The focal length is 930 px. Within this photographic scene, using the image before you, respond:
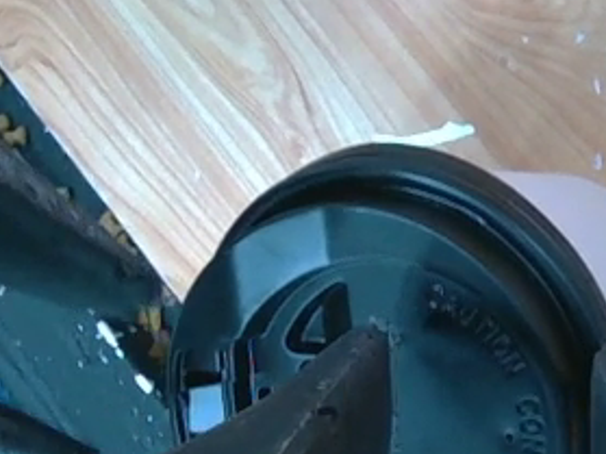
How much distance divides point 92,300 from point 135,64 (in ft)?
0.55

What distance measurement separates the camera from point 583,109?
25.1cm

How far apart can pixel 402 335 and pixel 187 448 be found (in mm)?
59

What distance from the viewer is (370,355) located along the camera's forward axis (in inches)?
5.23

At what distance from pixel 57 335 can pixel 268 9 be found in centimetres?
15.5

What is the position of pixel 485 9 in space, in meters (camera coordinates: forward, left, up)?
(0.263, -0.052, 0.062)

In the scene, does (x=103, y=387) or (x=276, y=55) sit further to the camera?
(x=103, y=387)

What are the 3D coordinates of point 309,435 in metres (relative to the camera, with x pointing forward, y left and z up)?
(0.101, -0.001, -0.022)

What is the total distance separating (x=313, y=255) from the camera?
16.0 cm

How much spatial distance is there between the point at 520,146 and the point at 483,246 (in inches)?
4.93

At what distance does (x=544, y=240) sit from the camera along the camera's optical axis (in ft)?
0.48

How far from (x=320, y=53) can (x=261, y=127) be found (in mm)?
33

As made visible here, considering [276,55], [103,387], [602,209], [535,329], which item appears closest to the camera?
[535,329]

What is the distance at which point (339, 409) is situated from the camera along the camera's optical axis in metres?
0.11

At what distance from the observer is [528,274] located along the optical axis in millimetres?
146

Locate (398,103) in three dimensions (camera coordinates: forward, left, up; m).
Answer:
(0.284, -0.030, 0.037)

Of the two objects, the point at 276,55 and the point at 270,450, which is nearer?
the point at 270,450

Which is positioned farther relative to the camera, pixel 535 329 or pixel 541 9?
pixel 541 9

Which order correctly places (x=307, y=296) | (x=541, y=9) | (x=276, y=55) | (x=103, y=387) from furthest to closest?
(x=103, y=387) → (x=276, y=55) → (x=541, y=9) → (x=307, y=296)

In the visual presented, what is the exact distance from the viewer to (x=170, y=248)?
34.2cm

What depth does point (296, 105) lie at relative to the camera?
0.999ft

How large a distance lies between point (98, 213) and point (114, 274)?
21.1cm

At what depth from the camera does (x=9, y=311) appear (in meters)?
0.39
